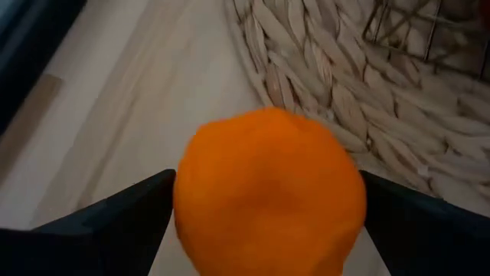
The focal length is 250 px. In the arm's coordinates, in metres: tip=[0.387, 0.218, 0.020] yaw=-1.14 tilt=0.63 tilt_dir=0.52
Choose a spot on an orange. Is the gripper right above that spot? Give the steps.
Orange: pixel (267, 191)
Going straight down, the gripper lands at: (269, 183)
Gap right in the picture ≈ -0.002 m
Gap up in the picture ≈ -0.006 m
Picture right, in the arm's axes = (cos(yaw), sin(yaw)) = (cos(-1.14), sin(-1.14)) = (0.418, -0.909)
Picture up, in the arm's axes = (-sin(yaw), cos(yaw)) = (0.909, 0.418)
Move = gap right * picture right + gap up * picture up = -0.002 * (0.418, -0.909) + (-0.006) * (0.909, 0.418) = (-0.006, -0.001) m
Goal = tip + move = (0.387, 0.218) + (-0.006, -0.001) = (0.381, 0.217) m
Distance to move = sqrt((-0.006)^2 + (-0.001)^2) = 0.006 m
Lined up (within 0.02 m)? 0.006 < 0.02, so yes
